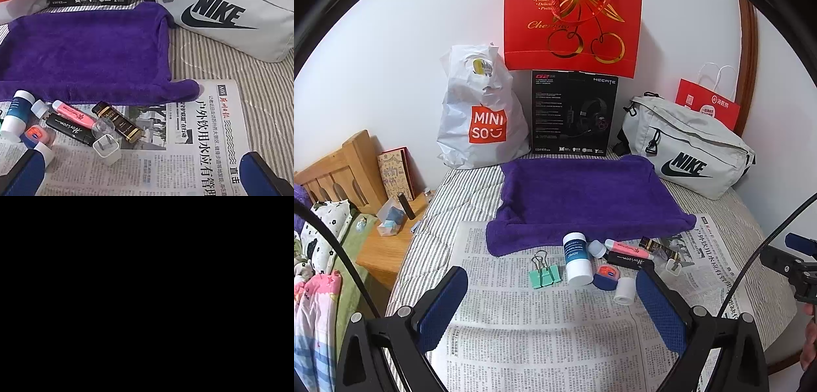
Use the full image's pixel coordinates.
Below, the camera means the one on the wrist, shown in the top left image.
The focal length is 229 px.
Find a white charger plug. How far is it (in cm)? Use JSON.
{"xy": [106, 148], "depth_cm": 26.9}
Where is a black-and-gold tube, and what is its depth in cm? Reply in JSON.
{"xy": [118, 121], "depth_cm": 31.4}
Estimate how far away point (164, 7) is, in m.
0.44
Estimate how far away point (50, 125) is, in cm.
31.1
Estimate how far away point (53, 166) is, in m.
0.28
